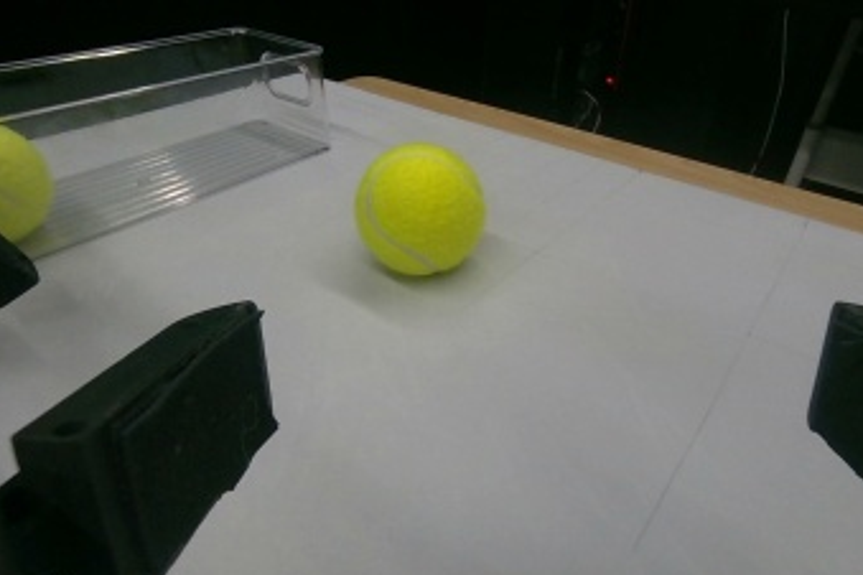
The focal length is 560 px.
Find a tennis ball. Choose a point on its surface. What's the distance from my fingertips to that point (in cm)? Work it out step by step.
Where the fingertips would meet: at (536, 337), depth ≈ 11.2 cm
Tennis ball: at (421, 207), depth ≈ 25.4 cm
Forward = object depth - fingertip depth = 25.4 - 11.2 = 14.2 cm
Right of the fingertips ≈ -4.2 cm
Down from the fingertips ≈ -5.1 cm
Distance = sqrt(forward^2 + right^2 + down^2) = sqrt(14.2^2 + (-4.2)^2 + (-5.1)^2) = 15.7 cm
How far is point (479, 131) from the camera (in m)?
0.468
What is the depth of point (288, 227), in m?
0.327
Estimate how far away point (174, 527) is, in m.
0.065
